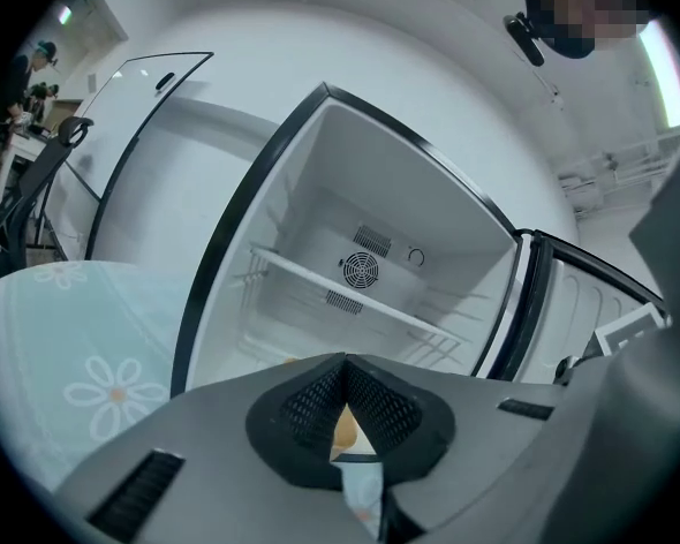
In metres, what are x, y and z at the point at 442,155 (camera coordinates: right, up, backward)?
(0.128, 0.147, -0.173)

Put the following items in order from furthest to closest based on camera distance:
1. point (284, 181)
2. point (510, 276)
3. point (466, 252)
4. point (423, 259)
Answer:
point (423, 259)
point (466, 252)
point (510, 276)
point (284, 181)

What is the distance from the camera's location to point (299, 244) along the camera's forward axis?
1.173ft

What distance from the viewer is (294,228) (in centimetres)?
34.5

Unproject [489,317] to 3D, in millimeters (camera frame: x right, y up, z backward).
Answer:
(239, -76, -223)

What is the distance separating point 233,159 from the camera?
0.659 meters

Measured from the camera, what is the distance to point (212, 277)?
0.145 meters

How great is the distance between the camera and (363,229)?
378 mm

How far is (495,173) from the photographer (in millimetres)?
716

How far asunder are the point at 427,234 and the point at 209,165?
97.1cm

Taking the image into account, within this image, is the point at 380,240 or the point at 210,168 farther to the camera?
the point at 210,168

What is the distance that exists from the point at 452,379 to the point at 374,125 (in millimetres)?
238

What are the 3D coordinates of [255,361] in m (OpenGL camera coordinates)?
(-0.163, -0.172, -0.300)

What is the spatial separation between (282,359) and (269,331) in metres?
0.068

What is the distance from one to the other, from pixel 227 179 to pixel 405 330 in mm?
916

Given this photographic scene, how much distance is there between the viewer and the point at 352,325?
394 millimetres

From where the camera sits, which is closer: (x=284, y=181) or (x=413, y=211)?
(x=284, y=181)

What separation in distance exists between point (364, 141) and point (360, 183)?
9.9 cm

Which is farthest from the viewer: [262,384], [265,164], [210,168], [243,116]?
[210,168]

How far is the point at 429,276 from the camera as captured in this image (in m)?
0.404

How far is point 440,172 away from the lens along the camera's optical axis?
179 mm

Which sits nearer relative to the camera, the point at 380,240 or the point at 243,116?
the point at 380,240

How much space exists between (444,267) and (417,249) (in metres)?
0.078
